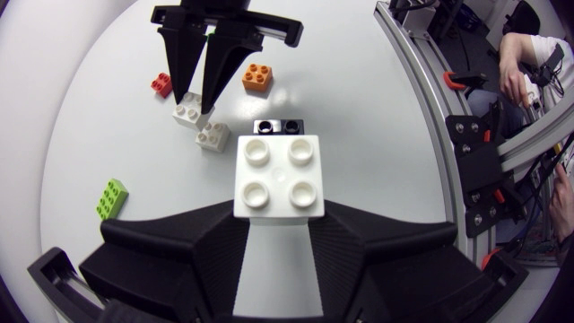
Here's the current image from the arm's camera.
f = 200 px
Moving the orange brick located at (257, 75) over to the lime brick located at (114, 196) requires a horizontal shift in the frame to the left.
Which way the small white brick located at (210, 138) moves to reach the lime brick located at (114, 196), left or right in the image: left.
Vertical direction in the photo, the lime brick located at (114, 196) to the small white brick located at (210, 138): up.
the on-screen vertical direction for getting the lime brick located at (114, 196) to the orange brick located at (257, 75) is up
